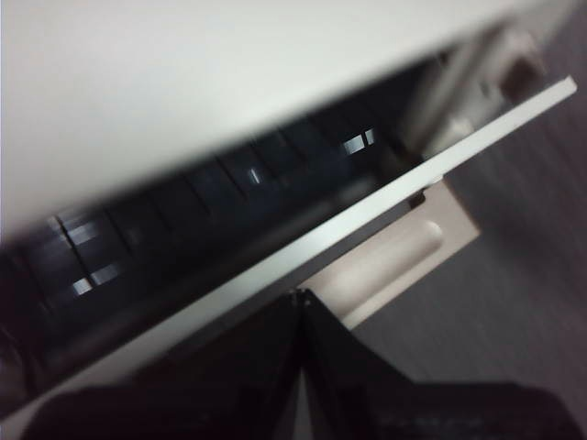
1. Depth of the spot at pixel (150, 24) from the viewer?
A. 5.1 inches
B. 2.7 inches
A
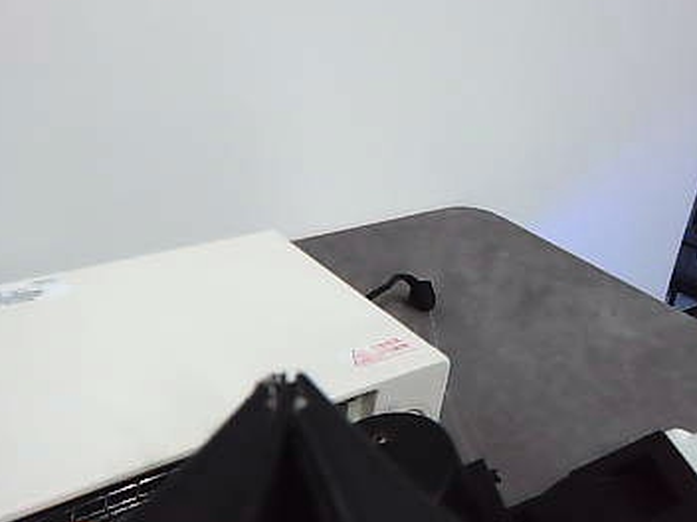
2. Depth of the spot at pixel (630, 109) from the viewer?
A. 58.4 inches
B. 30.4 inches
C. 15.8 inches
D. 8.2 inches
A
